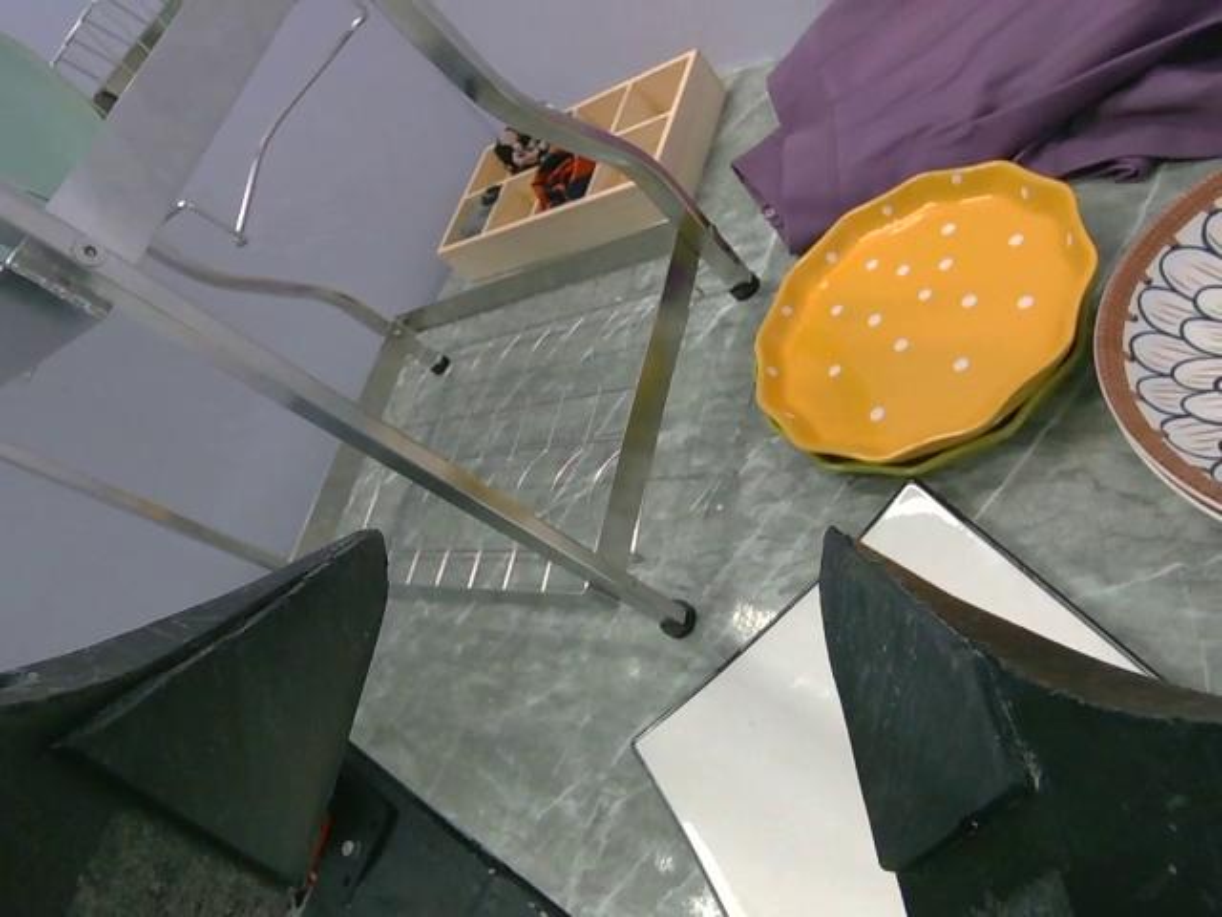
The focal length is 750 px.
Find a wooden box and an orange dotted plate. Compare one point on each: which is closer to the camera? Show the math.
Wooden box: at (646, 104), depth: about 73.4 cm
Orange dotted plate: at (930, 310), depth: about 42.8 cm
Depths: 42.8 < 73.4
Answer: orange dotted plate
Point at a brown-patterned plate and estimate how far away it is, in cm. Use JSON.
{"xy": [1159, 314], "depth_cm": 34.3}
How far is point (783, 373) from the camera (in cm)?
47.9
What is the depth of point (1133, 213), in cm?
40.9
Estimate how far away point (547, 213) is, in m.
0.715
